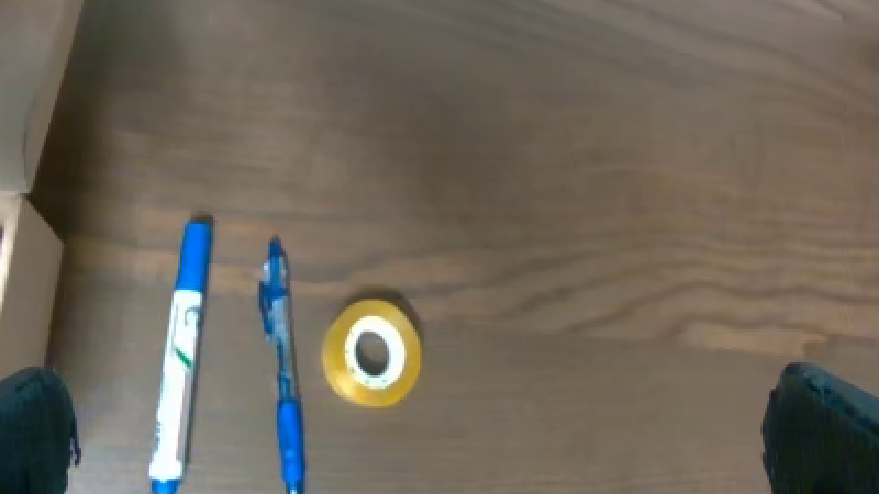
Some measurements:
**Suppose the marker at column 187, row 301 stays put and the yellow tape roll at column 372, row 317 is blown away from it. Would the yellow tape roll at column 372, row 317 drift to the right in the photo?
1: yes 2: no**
1

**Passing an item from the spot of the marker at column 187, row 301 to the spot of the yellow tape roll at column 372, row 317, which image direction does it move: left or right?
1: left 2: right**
2

